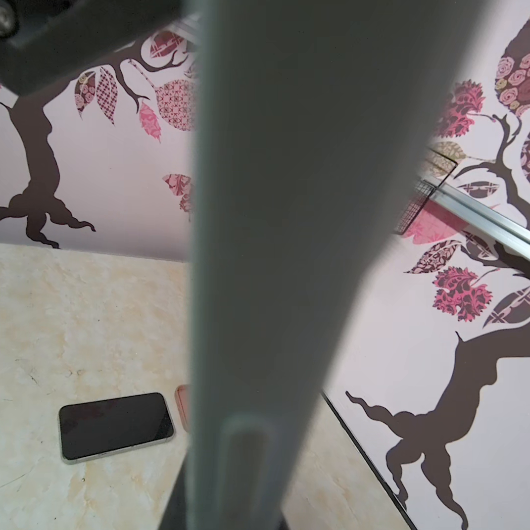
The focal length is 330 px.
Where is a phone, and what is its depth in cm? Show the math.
Location: (104, 427)
Opposite edges: (60, 436), (169, 414)
Span in pixels = sqrt((169 - 60)^2 + (436 - 414)^2) = 111 px
Real span: about 14.4 cm
Depth = focal length * real span / span in pixels = 330 * 14.4 / 111 = 42.8 cm
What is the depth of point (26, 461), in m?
0.38
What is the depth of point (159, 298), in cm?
69.8
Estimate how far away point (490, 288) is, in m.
0.52
